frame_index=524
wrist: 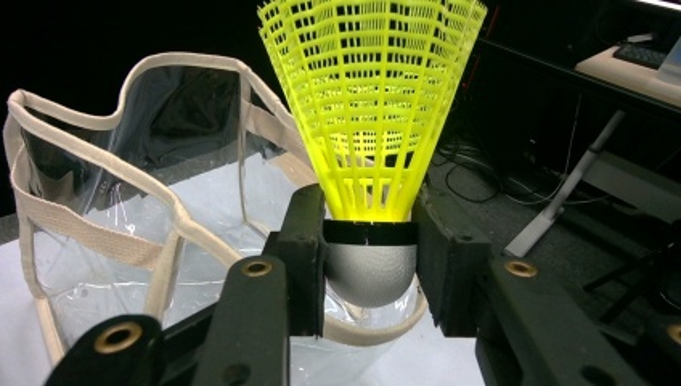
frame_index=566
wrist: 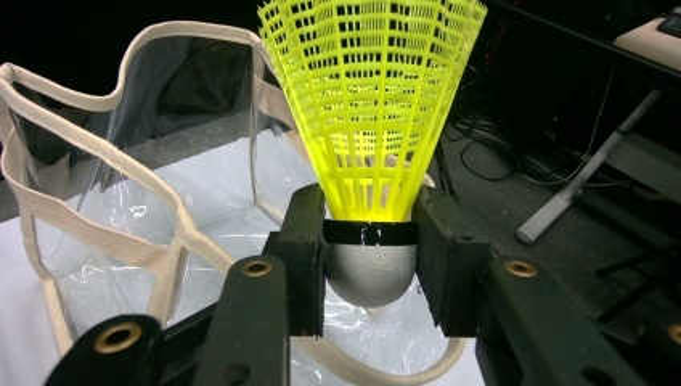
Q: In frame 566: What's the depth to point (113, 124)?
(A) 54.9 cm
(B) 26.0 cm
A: B
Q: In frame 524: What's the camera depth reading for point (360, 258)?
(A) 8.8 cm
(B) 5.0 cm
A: A
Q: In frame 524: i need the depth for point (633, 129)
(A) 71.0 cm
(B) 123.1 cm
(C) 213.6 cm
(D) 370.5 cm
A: B
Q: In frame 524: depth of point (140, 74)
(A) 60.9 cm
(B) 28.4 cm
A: B
